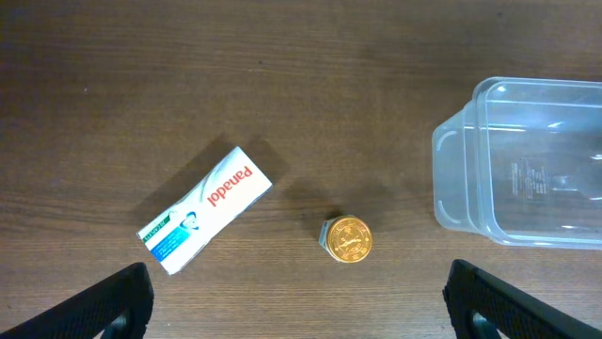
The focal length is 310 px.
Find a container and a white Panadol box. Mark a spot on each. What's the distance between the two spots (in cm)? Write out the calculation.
Container: pixel (517, 146), depth ≈ 34.0 cm
White Panadol box: pixel (181, 231), depth ≈ 27.1 cm
Difference in the image plane ≈ 35.9 cm
Depth difference = 34.0 - 27.1 = 6.9 cm
Distance = sqrt(difference in the image plane^2 + depth difference^2) = sqrt(35.9^2 + 6.9^2) = 36.6 cm
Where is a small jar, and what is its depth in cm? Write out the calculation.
Location: (345, 235)
Opposite edges: (345, 216), (345, 262)
Size in pixels = 262 - 216 = 46 px
Physical size ≈ 3.9 cm
Distance = focal length * physical size / size in pixels = 310 * 3.9 / 46 = 26.3 cm
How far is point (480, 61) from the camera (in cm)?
35.8
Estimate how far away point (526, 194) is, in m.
0.332
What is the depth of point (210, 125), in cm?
32.4
